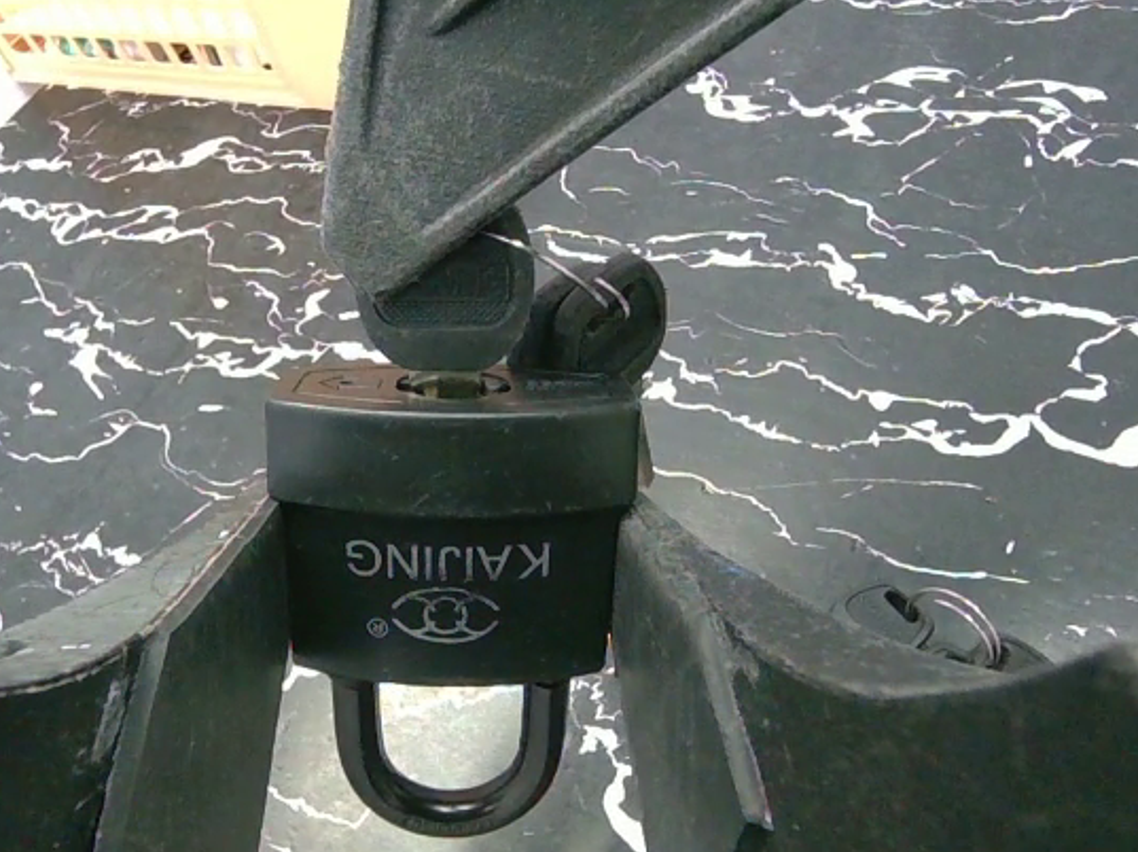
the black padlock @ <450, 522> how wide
That'd be about 2.0 in.
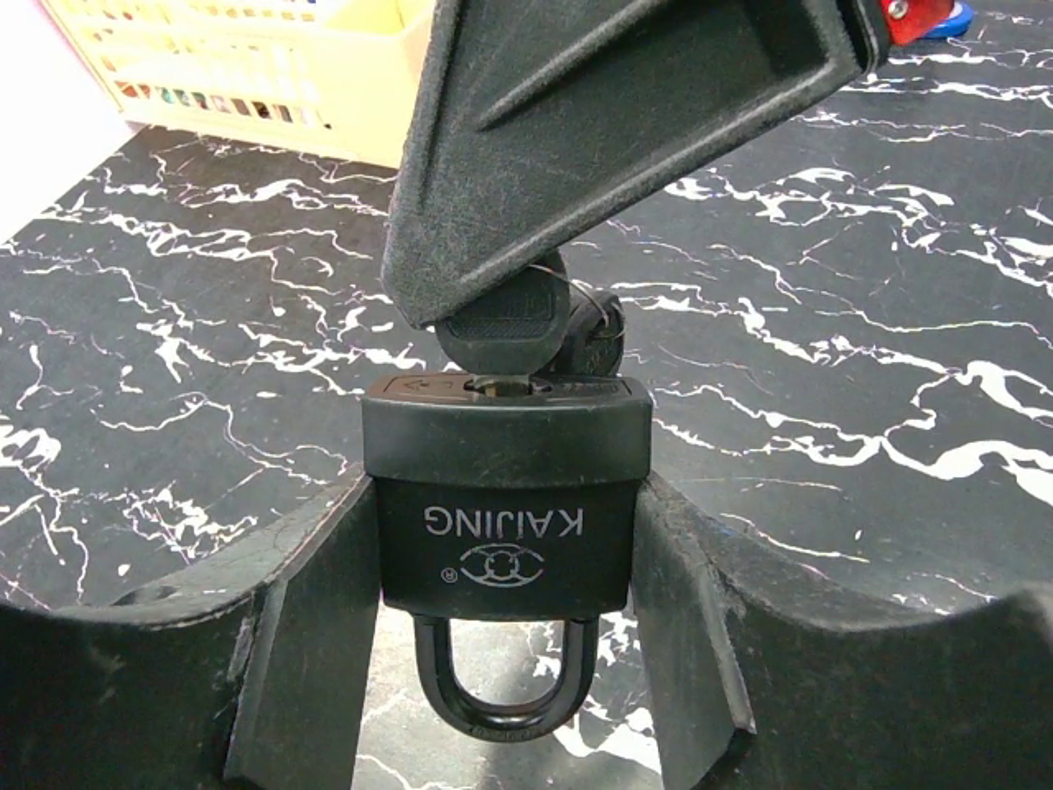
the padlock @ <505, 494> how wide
That'd be about 2.0 in.
